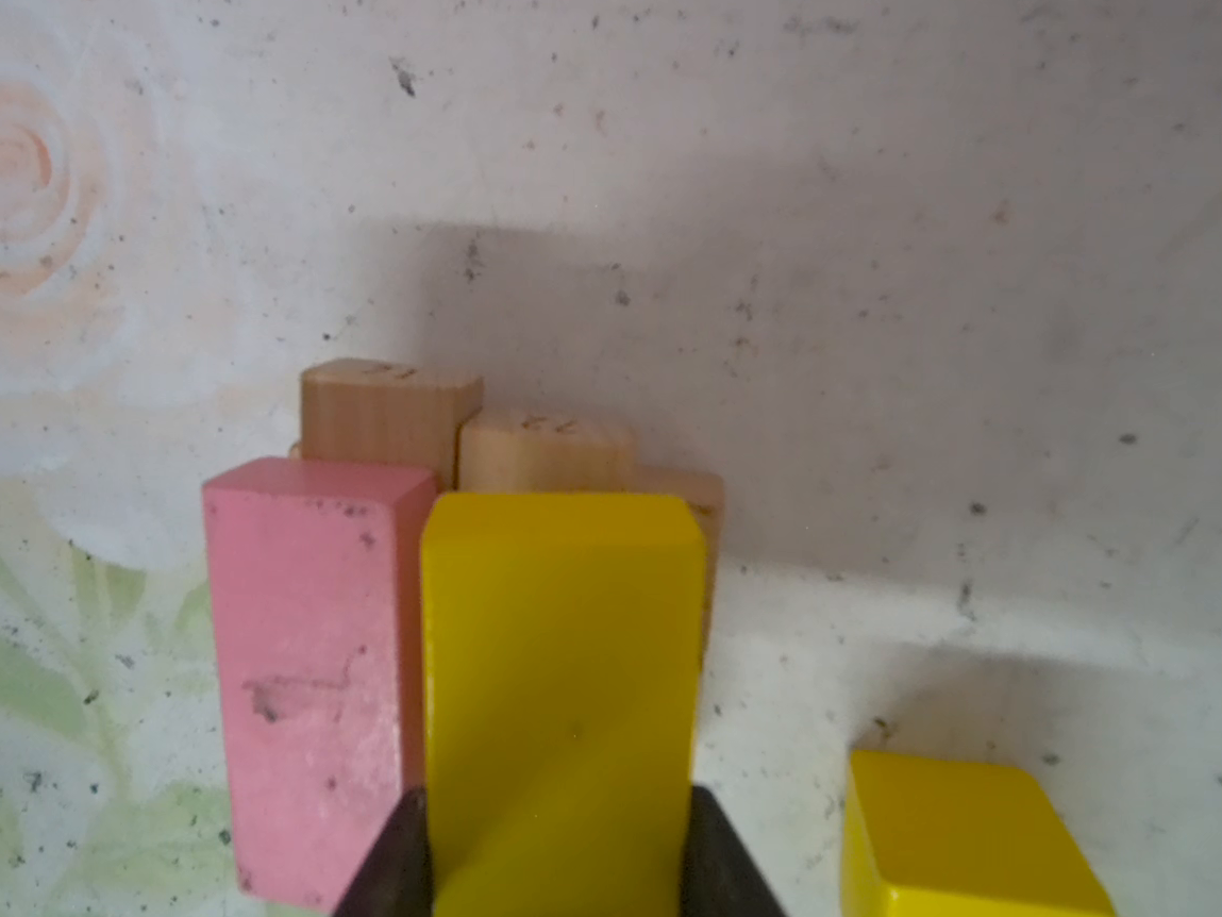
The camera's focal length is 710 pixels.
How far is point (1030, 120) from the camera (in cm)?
10.4
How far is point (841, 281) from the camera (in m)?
0.114
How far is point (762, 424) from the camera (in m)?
0.121
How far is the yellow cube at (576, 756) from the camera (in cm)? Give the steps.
Real size ≈ 2.9 cm
Opposite edges: (425, 756), (690, 756)
Size in the image = 690 - 425 = 265 px
Distance from the camera = focal length · real size / size in the image = 710 · 2.9 / 265 = 7.8 cm
